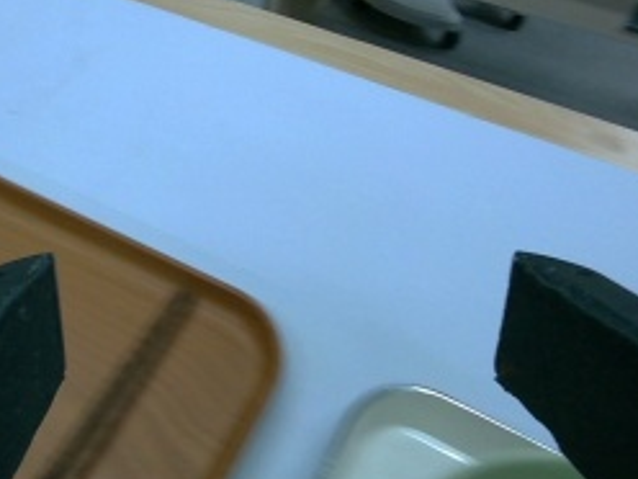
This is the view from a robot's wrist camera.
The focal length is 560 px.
the white dish located at (384, 451) depth (from camera): 21 cm
the spot at (335, 52) distance to camera: 45 cm
sensor-to-spot at (338, 96) distance: 38 cm
the spot at (3, 294) compared to the spot at (124, 408), nearer: the spot at (3, 294)
the spot at (600, 372) vs the spot at (160, 248) farther: the spot at (160, 248)
distance camera to the spot at (379, 238): 29 cm
estimated 3D distance, the white dish located at (384, 451) to the spot at (160, 248): 13 cm
